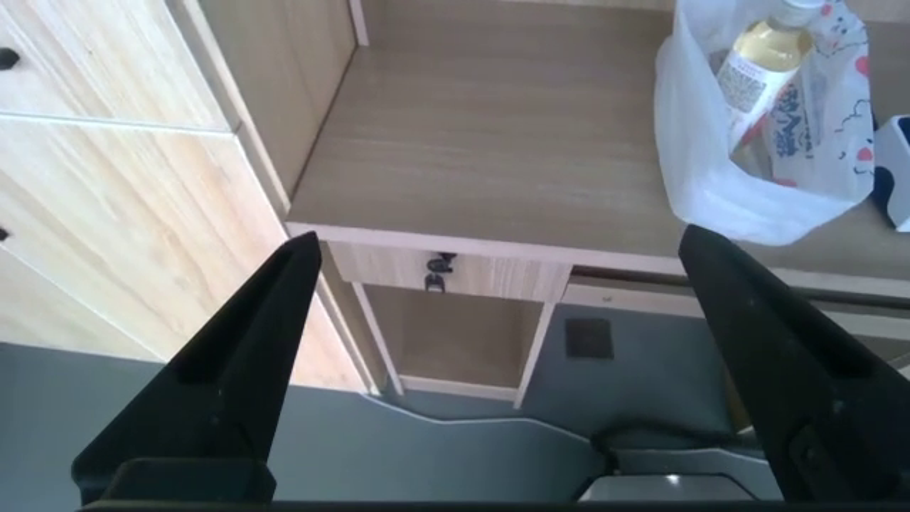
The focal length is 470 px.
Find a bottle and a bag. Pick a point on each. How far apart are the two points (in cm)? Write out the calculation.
Bottle: pixel (772, 47), depth ~ 43.6 cm
Bag: pixel (759, 211), depth ~ 41.6 cm
Offset in the image plane ~ 15.8 cm
Depth offset = 43.6 - 41.6 = 2.0 cm
Straight-line distance = sqrt(offset in the image plane**2 + depth offset**2) = sqrt(15.8**2 + 2.0**2) = 15.9 cm
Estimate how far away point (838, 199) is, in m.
0.393
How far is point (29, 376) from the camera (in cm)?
113.8
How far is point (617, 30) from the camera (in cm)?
68.7
